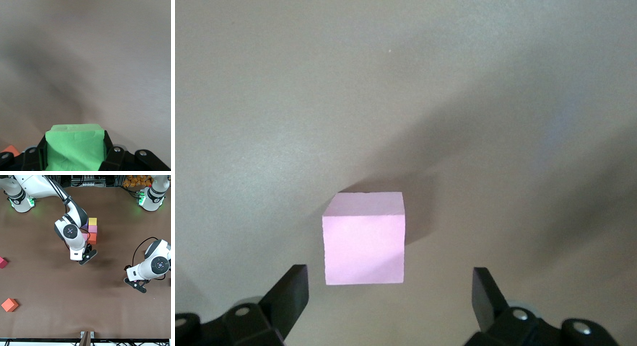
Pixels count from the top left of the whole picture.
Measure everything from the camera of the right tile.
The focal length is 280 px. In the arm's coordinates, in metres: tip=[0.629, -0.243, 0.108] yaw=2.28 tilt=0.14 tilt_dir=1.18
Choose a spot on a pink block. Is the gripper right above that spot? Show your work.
Pink block: pixel (364, 238)
Going straight down, the gripper lands at: (390, 241)
Gap right in the image: about -0.019 m
Gap up in the image: about 0.003 m
Image right, in the arm's axes = (cos(yaw), sin(yaw)) = (cos(2.28), sin(2.28)) = (-0.651, 0.759)
Image up, in the arm's axes = (-sin(yaw), cos(yaw)) = (-0.759, -0.651)
Move = gap right * image right + gap up * image up = -0.019 * (-0.651, 0.759) + 0.003 * (-0.759, -0.651) = (0.010, -0.016) m
Target = tip + move = (0.629, -0.243) + (0.010, -0.016) = (0.639, -0.259) m
Distance to move = sqrt(0.010^2 + (-0.016)^2) = 0.019 m
Lined up (within 0.02 m)? 0.019 < 0.02, so yes
